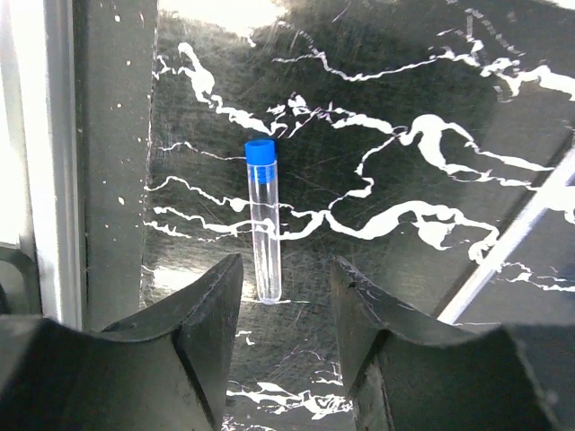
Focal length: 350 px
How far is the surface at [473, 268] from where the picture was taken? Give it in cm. 18.4cm.
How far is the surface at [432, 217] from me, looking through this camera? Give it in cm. 17.2cm.
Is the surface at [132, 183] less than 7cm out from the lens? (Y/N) N.
